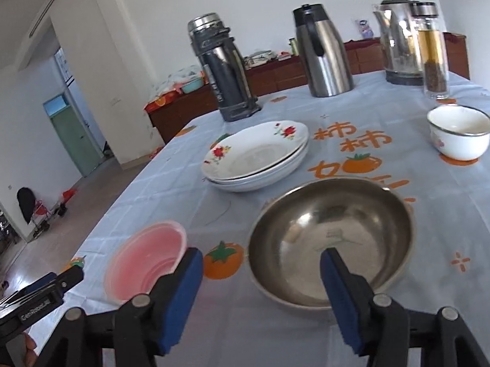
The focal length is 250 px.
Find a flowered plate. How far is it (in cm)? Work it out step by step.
Position in the image: (254, 149)
Endpoints: (203, 172), (306, 126)
Apparent size = √((306 - 203)² + (172 - 126)²) = 113 px
Actual size ≈ 17.8 cm
Depth = focal length · actual size / apparent size = 250 · 17.8 / 113 = 39.4 cm
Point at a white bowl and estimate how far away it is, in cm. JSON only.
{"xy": [463, 125], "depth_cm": 26.2}
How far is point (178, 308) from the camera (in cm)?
7.9
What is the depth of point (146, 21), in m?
2.333
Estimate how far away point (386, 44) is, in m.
0.520
